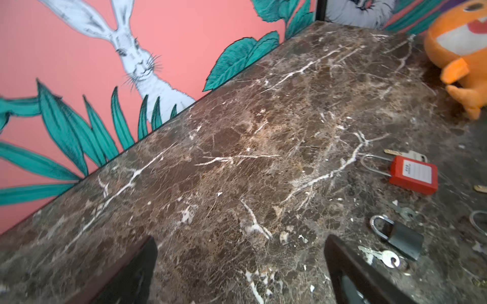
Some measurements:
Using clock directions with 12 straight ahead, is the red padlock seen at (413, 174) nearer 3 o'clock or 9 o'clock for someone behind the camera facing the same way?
3 o'clock
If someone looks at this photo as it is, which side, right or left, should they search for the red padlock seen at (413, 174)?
right
